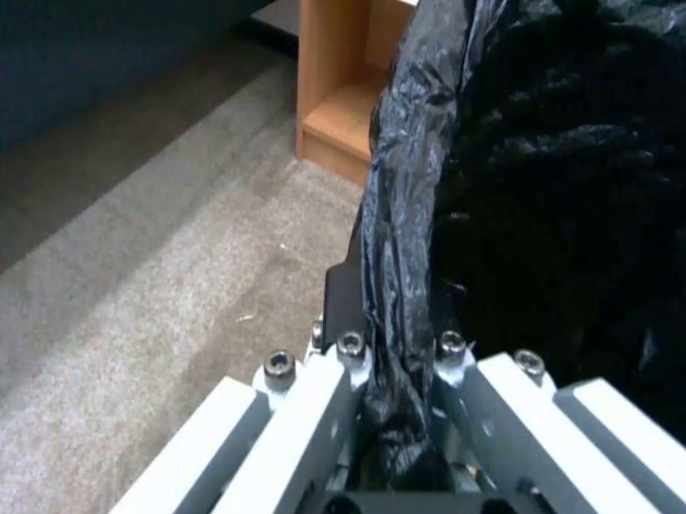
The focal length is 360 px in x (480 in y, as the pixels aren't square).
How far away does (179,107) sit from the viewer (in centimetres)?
79.2

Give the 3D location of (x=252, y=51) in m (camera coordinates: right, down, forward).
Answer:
(-0.252, -0.428, 0.987)

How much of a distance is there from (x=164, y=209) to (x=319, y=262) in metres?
0.279

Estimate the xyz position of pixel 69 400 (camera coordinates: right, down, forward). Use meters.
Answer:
(-0.325, 0.128, 0.419)

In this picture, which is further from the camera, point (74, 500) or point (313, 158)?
point (313, 158)

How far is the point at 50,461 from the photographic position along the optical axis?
1.253ft

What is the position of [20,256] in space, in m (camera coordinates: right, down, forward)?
(-0.476, 0.000, 0.520)

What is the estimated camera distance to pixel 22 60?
34.8 cm

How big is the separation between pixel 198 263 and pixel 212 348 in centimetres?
12.6

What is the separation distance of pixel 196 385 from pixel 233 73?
664 mm

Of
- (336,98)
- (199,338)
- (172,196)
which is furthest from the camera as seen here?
(336,98)

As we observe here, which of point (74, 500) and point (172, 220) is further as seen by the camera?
point (172, 220)

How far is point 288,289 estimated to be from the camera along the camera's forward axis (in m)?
0.554

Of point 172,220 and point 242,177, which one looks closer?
point 172,220

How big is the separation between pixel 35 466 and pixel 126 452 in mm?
88

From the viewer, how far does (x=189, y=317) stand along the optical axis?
0.505m

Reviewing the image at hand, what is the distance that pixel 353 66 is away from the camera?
83.3 cm

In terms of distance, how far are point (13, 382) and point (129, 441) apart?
15.6 centimetres

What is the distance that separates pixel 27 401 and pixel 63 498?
0.109 m

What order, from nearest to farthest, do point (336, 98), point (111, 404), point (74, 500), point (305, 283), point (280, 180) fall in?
point (74, 500) < point (111, 404) < point (305, 283) < point (280, 180) < point (336, 98)

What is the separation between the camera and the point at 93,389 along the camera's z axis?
430 millimetres

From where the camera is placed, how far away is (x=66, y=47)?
378mm

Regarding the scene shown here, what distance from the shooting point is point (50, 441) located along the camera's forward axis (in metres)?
0.393
